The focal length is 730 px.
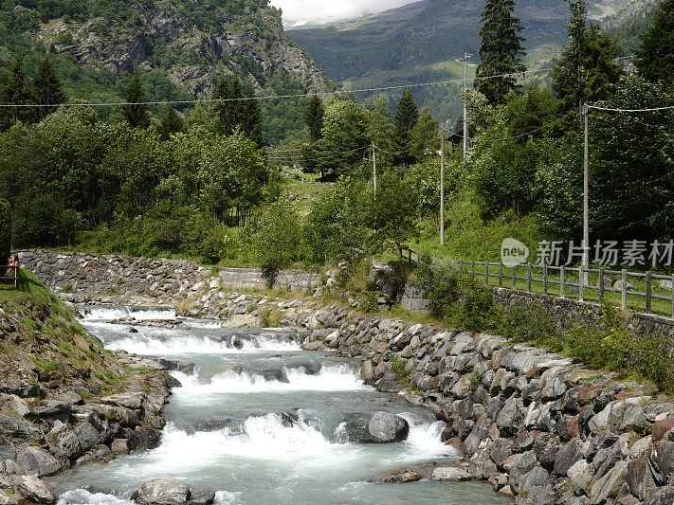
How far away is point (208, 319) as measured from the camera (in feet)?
162

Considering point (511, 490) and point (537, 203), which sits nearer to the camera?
point (511, 490)

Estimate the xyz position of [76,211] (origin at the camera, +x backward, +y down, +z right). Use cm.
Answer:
(-6677, -374, -2395)

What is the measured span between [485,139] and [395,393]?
33.3m

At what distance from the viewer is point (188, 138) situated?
7121cm

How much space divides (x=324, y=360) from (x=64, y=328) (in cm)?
1244

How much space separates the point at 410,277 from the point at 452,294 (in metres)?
4.76

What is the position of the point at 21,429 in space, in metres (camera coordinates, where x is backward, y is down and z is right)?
(-19.83, 4.84, -8.62)

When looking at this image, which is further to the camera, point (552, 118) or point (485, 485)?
point (552, 118)

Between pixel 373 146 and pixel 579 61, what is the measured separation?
71.7ft

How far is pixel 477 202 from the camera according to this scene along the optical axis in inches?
2118

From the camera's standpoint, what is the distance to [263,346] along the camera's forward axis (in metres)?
40.0

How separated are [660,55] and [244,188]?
36.2 metres

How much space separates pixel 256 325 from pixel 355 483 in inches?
1065

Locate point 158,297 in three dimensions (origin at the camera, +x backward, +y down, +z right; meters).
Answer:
(-57.28, 3.58, -14.04)

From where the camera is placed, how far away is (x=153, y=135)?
7430cm

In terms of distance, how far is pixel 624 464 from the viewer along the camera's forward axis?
1600 cm

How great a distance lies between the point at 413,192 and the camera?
42502 millimetres

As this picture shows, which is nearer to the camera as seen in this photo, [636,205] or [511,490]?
[511,490]

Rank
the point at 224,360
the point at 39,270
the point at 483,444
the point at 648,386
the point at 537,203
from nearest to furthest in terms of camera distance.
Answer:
the point at 648,386, the point at 483,444, the point at 224,360, the point at 537,203, the point at 39,270

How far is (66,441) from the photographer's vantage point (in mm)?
20633

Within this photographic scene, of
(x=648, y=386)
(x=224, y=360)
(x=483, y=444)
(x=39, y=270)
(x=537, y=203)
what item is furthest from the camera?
(x=39, y=270)

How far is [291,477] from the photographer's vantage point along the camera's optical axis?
66.7ft
